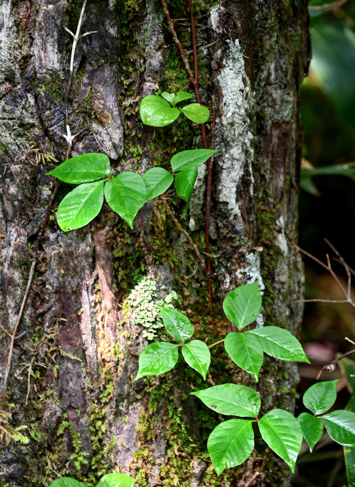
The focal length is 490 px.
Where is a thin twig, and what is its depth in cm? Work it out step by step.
Position in the image: (183, 231)
Endpoints: (161, 195), (206, 271)
Apparent size = sqrt((206 - 161)^2 + (271 - 195)^2) = 88 px
Physical size ≈ 8.3 cm
Depth = focal length * physical size / apparent size = 490 * 8.3 / 88 = 46.2 cm
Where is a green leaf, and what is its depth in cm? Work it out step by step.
Position in the image: (231, 400)
Endpoints: (191, 393), (260, 404)
Apparent size = sqrt((260 - 191)^2 + (404 - 393)^2) = 70 px
Physical size ≈ 6.1 cm
Depth = focal length * physical size / apparent size = 490 * 6.1 / 70 = 42.7 cm
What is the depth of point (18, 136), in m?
0.444
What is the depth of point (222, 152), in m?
0.468
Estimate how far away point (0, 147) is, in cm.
44.7
